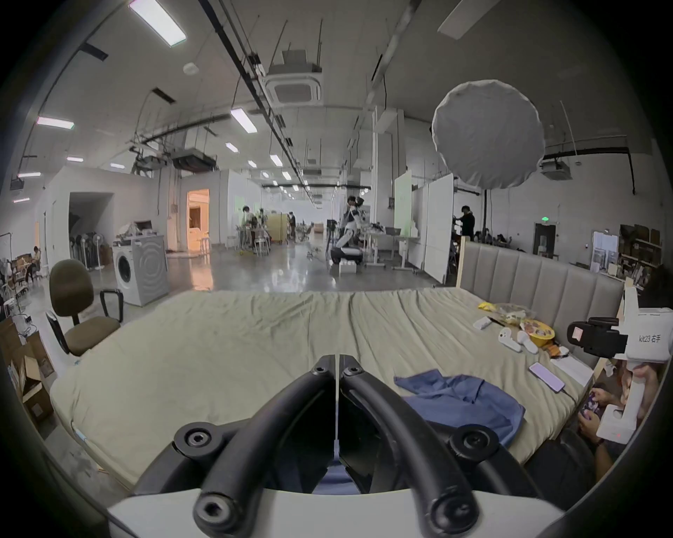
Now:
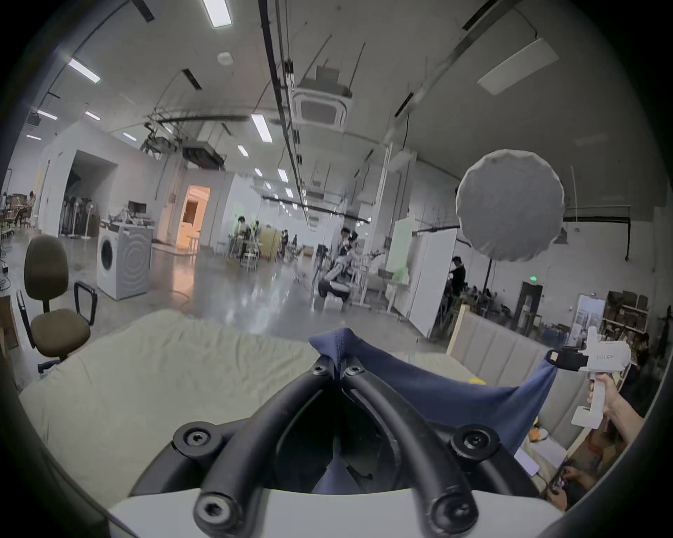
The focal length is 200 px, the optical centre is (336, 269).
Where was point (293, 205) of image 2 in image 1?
[294, 187]
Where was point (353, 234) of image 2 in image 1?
[358, 200]
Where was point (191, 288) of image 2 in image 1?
[211, 282]
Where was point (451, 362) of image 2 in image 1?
[461, 293]
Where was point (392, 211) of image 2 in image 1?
[391, 171]
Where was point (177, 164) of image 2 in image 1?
[170, 176]
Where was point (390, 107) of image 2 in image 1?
[365, 72]
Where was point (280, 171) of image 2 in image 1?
[272, 157]
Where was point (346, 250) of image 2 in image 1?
[353, 216]
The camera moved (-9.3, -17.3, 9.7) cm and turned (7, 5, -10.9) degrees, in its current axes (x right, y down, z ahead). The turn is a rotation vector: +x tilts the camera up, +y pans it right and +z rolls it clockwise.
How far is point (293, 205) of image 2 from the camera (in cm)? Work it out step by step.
Same point in image 1: (294, 187)
Lens distortion: small
Without the rotation = (294, 187) rotated by (-7, -5, 10.9) degrees = (291, 205)
Parallax in x = 291 - 293 = -2 px, too small to triangulate
Depth by eye ≈ 690.9 cm
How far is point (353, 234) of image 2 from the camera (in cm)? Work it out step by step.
Same point in image 1: (358, 200)
Lens distortion: small
Without the rotation = (358, 200) rotated by (-7, -5, 10.9) degrees = (350, 230)
Parallax in y = 230 - 234 = -4 px, too small to triangulate
Depth by eye ≈ 429.5 cm
